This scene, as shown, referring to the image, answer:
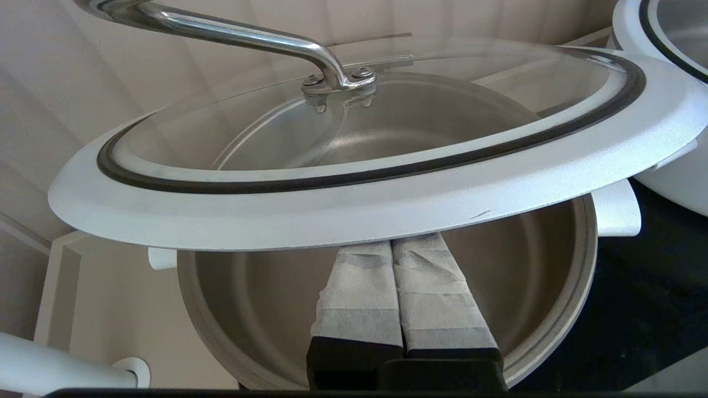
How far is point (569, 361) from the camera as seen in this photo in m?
0.301

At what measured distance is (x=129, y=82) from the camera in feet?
1.234

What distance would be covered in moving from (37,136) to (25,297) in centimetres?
18.7

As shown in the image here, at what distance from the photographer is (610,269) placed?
343 millimetres

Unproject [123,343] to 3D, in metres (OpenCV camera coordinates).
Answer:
(-0.239, 0.143, 0.367)

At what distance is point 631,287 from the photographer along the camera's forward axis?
33.0 cm

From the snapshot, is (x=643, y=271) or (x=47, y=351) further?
(x=643, y=271)

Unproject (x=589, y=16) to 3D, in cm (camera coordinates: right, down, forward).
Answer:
(35.0, -28.2, 53.2)

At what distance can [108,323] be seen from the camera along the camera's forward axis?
384mm

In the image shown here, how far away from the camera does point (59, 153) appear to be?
395 mm

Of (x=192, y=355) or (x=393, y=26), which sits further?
(x=393, y=26)

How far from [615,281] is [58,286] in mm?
582

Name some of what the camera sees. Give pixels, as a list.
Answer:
- handle [232, 30]

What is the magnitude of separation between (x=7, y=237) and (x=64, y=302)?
0.379ft

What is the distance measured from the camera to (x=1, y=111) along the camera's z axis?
349mm

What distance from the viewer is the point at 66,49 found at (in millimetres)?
338

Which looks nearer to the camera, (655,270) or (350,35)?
(655,270)
